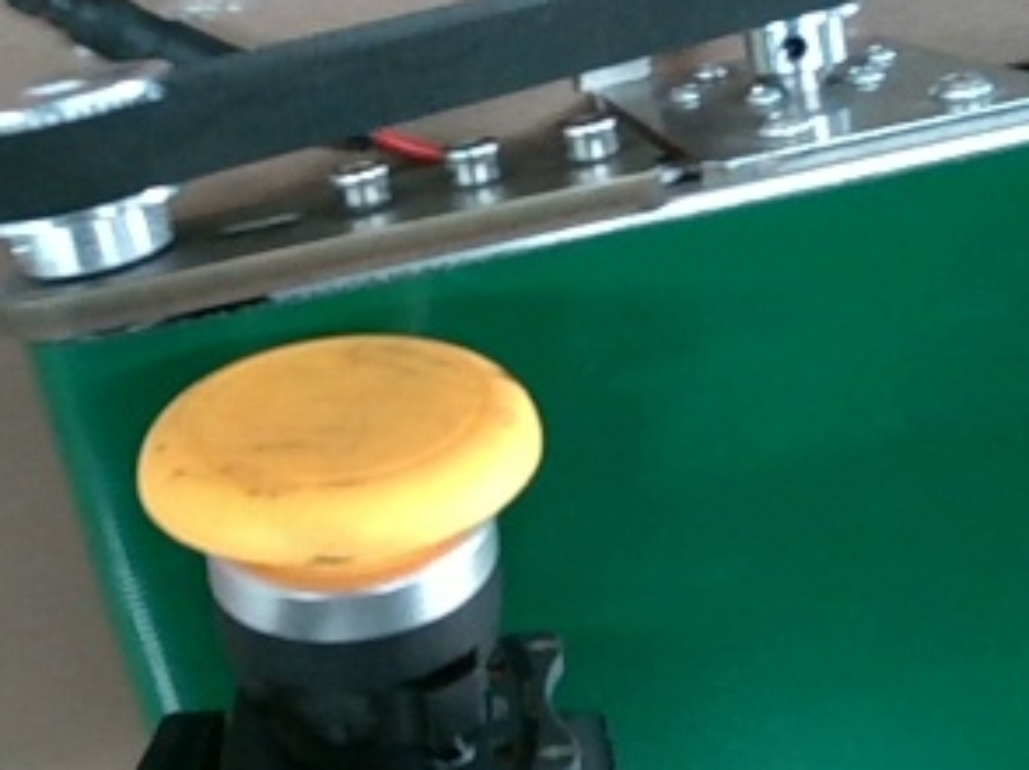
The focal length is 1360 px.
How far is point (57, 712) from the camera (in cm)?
24.8
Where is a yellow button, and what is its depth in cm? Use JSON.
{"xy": [323, 463], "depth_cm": 12.3}
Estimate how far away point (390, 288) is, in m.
0.161
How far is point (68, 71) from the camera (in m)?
0.216
